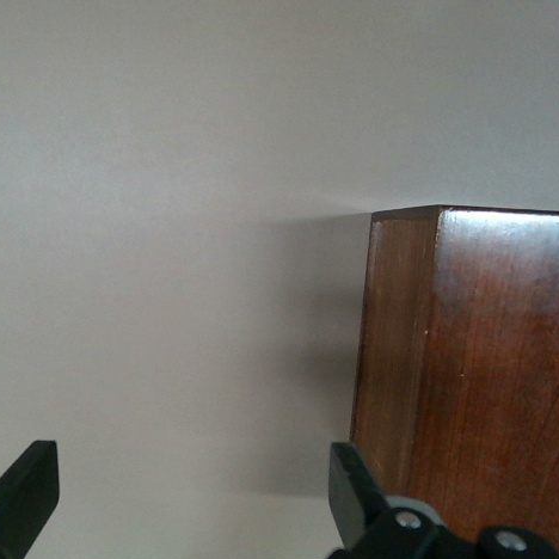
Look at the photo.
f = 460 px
the glossy reddish-brown wooden box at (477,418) lateral offset from jaws: 24.3 cm to the right
the glossy reddish-brown wooden box offset from the gripper tips along pointing direction: 25.1 cm
